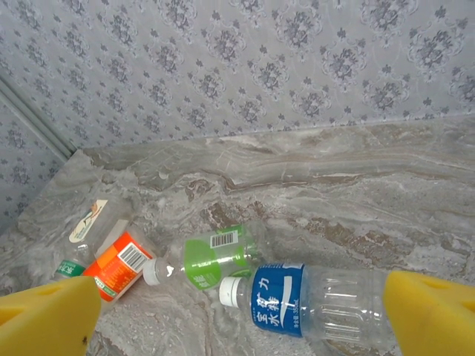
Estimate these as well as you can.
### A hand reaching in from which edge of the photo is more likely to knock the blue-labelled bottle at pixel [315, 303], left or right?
right

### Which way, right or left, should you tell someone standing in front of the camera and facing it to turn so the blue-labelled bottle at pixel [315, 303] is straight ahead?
left

